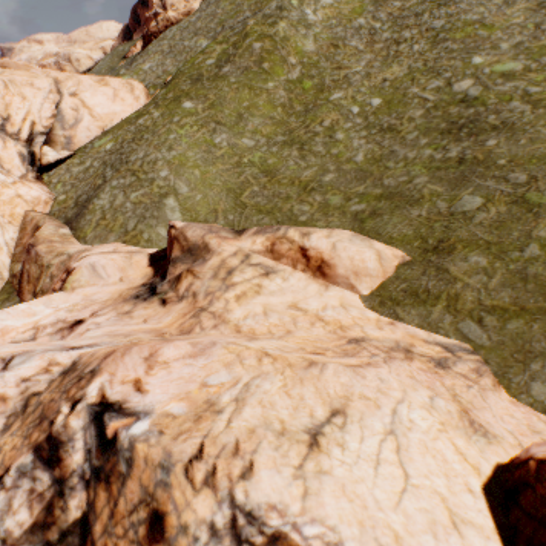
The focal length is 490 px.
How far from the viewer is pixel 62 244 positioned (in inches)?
1128

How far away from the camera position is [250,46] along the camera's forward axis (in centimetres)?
4233

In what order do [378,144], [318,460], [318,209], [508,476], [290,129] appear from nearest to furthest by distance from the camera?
[318,460], [508,476], [318,209], [378,144], [290,129]

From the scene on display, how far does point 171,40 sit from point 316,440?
6900 cm

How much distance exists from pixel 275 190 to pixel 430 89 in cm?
1304

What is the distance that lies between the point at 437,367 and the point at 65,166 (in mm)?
33464

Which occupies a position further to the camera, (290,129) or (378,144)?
(290,129)

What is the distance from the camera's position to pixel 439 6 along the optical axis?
40297 millimetres

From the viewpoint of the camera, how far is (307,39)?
4213 centimetres

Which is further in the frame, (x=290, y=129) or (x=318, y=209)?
(x=290, y=129)

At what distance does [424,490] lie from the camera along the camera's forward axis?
32.5 feet

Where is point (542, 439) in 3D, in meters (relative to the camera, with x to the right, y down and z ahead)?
(6.41, 3.91, 13.03)

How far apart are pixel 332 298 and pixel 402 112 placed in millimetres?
17681

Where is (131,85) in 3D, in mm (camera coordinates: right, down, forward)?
(-14117, -18694, 45853)

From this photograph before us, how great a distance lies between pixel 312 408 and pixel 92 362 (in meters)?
5.81

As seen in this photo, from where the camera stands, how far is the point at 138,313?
1999cm

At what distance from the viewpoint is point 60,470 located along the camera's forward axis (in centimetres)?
1066

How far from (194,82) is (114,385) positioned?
35.2m

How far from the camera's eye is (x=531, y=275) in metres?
17.8

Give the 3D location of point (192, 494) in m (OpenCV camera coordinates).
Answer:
(-1.46, 3.84, 9.01)

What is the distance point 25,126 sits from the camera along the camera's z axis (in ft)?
119

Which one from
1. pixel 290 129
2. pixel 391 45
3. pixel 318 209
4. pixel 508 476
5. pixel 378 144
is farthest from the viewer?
pixel 391 45

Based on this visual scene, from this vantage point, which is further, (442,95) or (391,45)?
(391,45)
